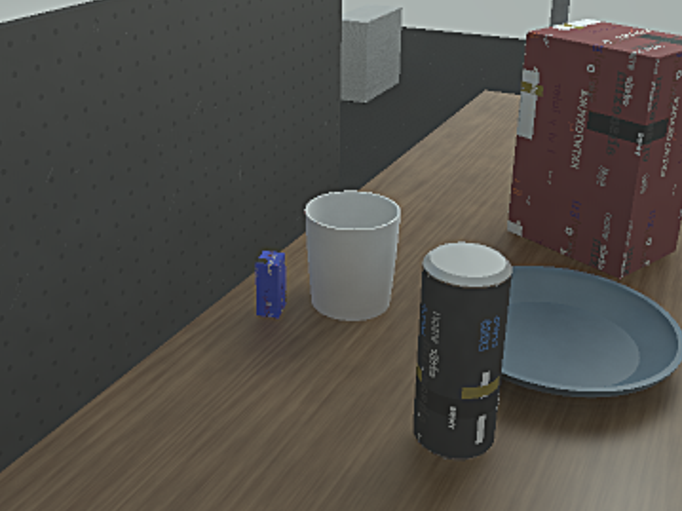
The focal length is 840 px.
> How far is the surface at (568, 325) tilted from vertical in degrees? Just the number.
90
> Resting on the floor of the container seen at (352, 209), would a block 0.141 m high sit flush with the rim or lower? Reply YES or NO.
NO
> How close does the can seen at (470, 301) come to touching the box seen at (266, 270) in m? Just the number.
0.164
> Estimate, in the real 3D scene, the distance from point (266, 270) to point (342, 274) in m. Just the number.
0.062
